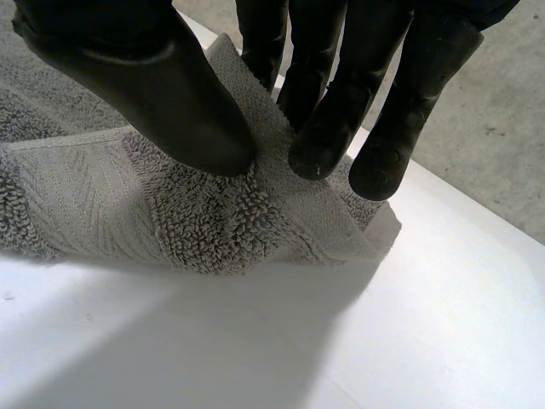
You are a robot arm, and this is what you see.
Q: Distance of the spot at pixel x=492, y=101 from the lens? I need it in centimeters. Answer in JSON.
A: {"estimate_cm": 52.7}
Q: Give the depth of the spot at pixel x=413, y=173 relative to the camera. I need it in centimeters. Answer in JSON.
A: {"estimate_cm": 52.0}
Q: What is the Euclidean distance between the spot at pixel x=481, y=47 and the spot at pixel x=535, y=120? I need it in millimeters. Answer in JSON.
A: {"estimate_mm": 139}
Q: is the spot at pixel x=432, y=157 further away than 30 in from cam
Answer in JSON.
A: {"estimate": false}
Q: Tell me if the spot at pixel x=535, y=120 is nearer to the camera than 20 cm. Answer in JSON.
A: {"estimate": false}
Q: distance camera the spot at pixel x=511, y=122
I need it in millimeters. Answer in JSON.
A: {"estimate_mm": 522}
